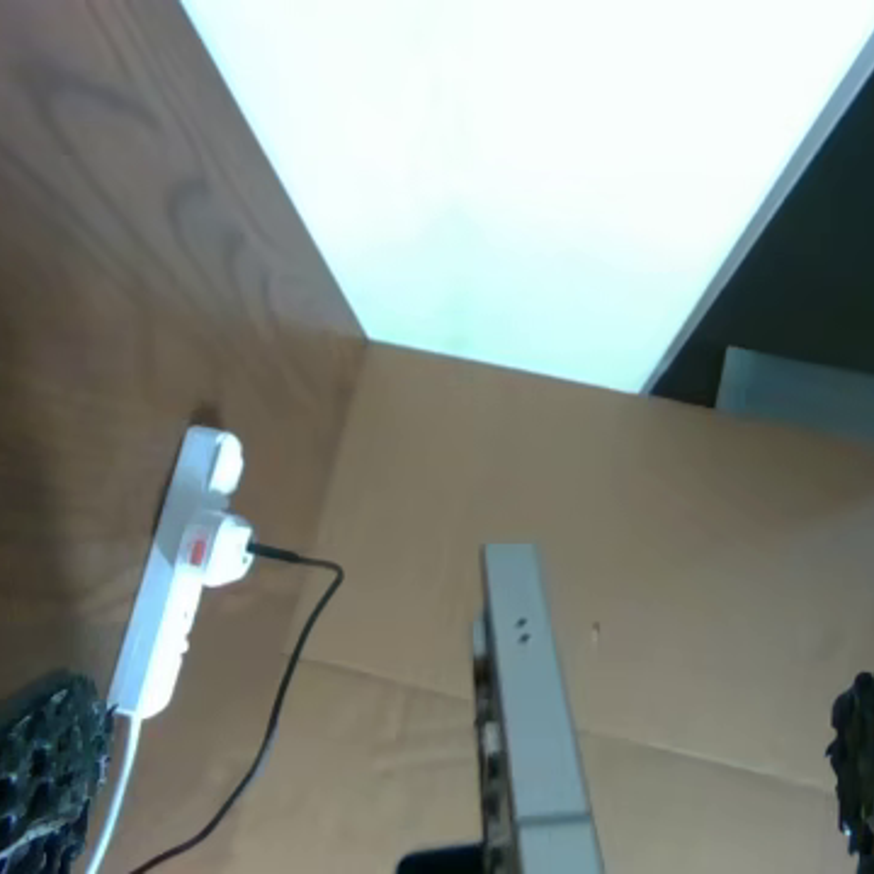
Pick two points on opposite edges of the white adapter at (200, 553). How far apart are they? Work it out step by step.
True span ≈ 20.6 cm
Edges: (154, 716), (234, 436)
Span in pixels = sqrt((234 - 154)^2 + (716 - 436)^2) = 291 px
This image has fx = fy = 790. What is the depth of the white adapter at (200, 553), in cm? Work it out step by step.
Distance = focal length * true span / span in pixels = 790 * 20.6 / 291 = 55.9 cm
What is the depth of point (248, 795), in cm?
91.8
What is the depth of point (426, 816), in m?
0.899
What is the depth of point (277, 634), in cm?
90.5
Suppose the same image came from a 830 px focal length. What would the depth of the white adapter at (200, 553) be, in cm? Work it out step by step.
Distance = focal length * true span / span in pixels = 830 * 20.6 / 291 = 58.8 cm
